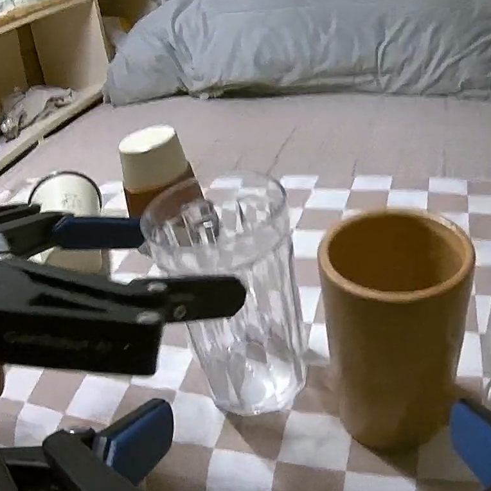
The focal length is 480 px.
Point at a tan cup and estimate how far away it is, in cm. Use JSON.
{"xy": [396, 272], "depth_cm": 24.7}
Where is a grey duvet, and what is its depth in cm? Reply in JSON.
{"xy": [393, 15], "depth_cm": 91.2}
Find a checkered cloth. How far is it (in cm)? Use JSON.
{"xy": [290, 470], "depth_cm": 25.8}
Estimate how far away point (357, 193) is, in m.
0.483
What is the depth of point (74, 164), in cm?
78.1
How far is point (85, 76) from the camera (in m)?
1.120
